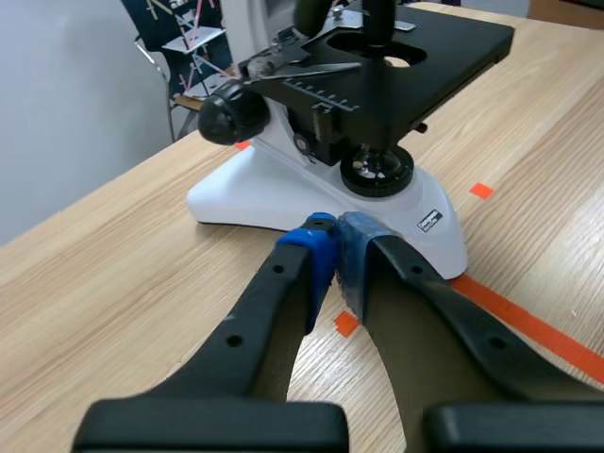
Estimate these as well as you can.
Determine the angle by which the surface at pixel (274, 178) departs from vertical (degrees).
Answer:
about 70 deg
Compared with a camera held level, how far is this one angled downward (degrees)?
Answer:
about 47 deg
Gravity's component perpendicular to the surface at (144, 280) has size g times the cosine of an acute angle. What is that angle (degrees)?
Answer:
about 0 deg
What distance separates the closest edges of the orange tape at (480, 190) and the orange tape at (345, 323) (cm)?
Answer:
about 19.6 cm
